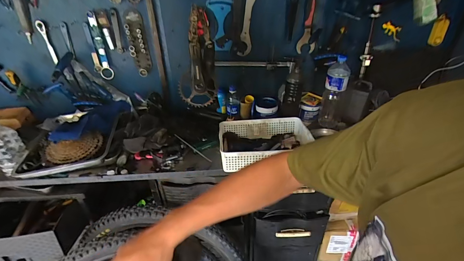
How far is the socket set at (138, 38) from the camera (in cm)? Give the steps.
Edge pixels: (129, 8), (144, 77)
Real size ≈ 29.7 cm
Apparent size = √((144 − 129)² + (77 − 8)²) = 71 px
Focal length ≈ 250 px
Depth = focal length × real size / apparent size = 250 × 29.7 / 71 = 104.6 cm
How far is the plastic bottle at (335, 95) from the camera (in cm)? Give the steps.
Edge pixels: (343, 55), (325, 127)
Real size ≈ 32.4 cm
Apparent size = √((343 − 325)² + (127 − 55)²) = 74 px
Depth = focal length × real size / apparent size = 250 × 32.4 / 74 = 109.5 cm
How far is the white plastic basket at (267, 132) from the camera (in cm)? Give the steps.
Edge pixels: (219, 147), (314, 140)
Real size ≈ 36.4 cm
Apparent size = √((314 − 219)² + (147 − 140)²) = 95 px
Depth = focal length × real size / apparent size = 250 × 36.4 / 95 = 95.8 cm
